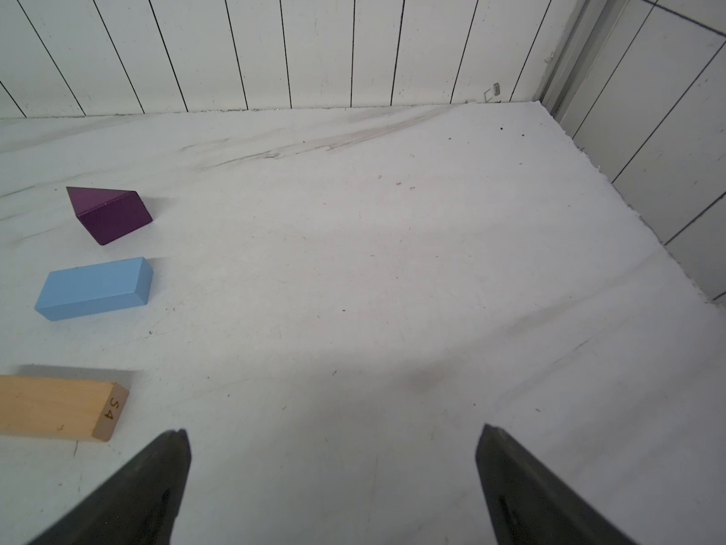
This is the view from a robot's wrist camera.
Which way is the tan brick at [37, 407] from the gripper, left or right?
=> left
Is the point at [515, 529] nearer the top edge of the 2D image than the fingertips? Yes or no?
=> no
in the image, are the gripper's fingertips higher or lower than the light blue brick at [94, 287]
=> lower
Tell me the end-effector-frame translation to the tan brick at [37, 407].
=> left by 151 millimeters, down by 38 millimeters and forward by 45 millimeters
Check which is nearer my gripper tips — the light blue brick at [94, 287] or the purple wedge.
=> light blue brick
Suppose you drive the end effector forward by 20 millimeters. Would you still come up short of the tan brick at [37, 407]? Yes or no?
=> yes
